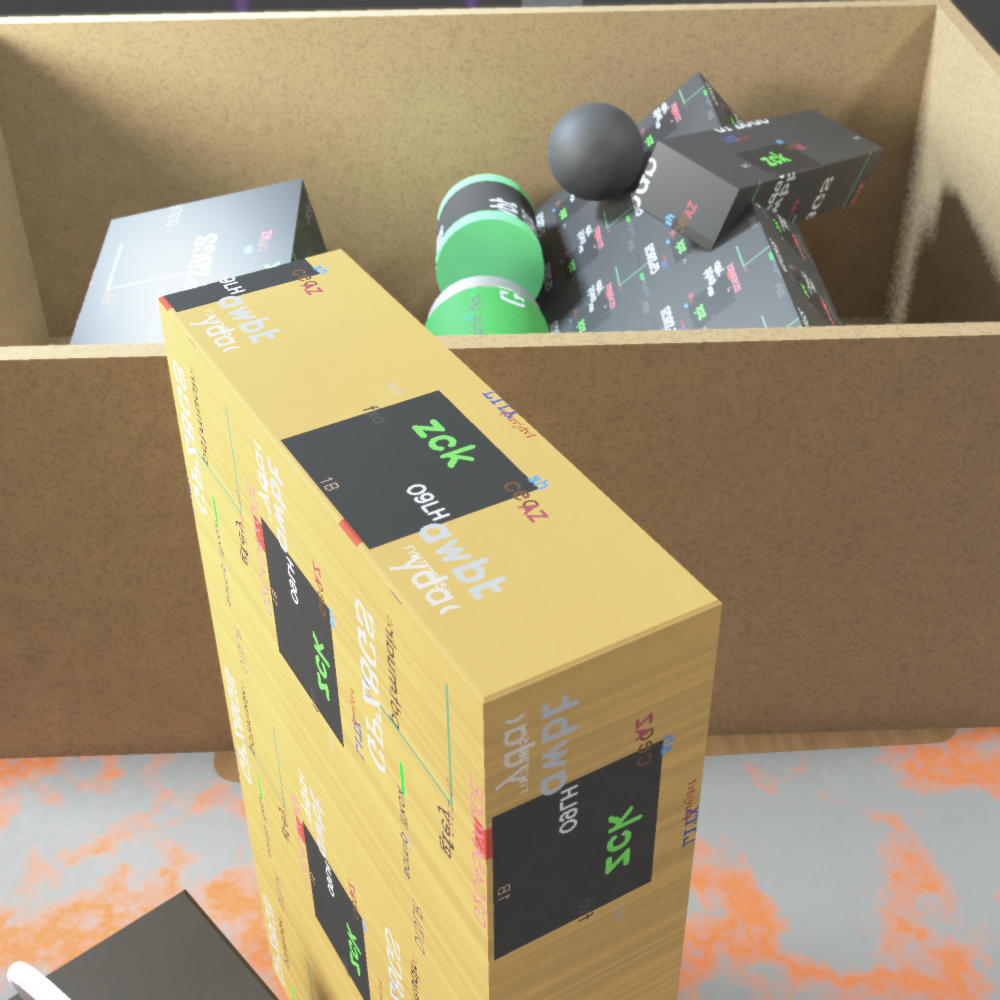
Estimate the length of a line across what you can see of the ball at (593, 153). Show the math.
Actual span ≈ 5.4 cm
Opposite edges: (561, 186), (629, 117)
Span in pixels = √((629 − 561)² + (186 − 117)²) = 97 px
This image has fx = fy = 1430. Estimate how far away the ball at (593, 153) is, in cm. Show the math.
Depth = focal length × actual span ÷ span in pixels = 1430 × 5.4 ÷ 97 = 79.6 cm
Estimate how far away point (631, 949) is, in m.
0.350
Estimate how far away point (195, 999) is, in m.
0.466
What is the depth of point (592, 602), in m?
0.293
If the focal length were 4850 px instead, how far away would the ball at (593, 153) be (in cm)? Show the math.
Depth = focal length × actual span ÷ span in pixels = 4850 × 5.4 ÷ 97 = 270.0 cm
